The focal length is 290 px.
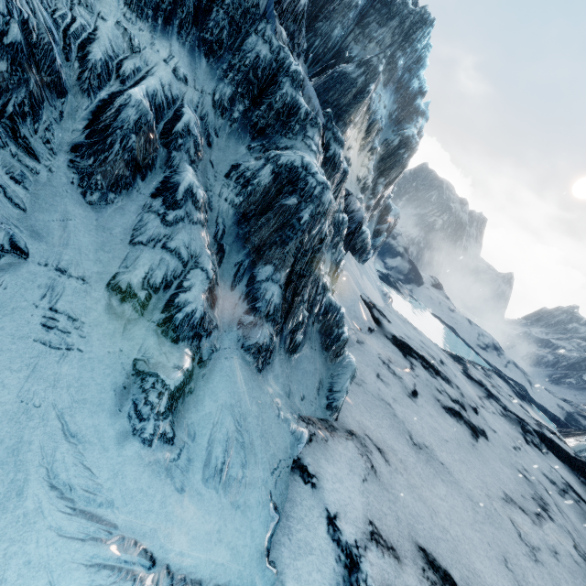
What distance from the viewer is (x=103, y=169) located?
108 inches

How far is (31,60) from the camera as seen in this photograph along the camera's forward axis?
92.7 inches

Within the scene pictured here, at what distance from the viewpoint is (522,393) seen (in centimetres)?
2844

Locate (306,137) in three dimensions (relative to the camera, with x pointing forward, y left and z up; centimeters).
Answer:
(476, -22, 252)

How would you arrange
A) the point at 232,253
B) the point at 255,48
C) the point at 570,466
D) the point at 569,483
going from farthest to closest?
the point at 570,466 > the point at 569,483 > the point at 255,48 > the point at 232,253

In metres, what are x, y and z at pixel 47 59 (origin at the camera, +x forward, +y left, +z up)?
(2.42, 2.03, 1.93)

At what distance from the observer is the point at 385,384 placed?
832 cm

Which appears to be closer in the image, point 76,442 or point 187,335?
point 76,442

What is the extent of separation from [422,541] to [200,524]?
3729 millimetres

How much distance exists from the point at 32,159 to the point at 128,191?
0.75m

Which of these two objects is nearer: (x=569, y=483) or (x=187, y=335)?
(x=187, y=335)

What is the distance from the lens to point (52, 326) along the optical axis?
218 centimetres

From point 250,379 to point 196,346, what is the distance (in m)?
0.97

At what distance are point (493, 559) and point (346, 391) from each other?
405 cm

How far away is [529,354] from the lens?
64062 mm

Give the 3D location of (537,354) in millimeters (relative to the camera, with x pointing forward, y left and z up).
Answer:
(63156, -52597, -13322)

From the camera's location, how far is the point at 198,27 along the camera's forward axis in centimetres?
395

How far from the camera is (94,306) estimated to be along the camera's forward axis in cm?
245

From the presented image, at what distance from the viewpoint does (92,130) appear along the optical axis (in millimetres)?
2695

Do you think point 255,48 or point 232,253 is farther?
point 255,48

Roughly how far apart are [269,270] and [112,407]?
243 centimetres

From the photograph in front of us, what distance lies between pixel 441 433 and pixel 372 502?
5124 millimetres

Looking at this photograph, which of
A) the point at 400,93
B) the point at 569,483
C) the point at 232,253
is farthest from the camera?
the point at 400,93
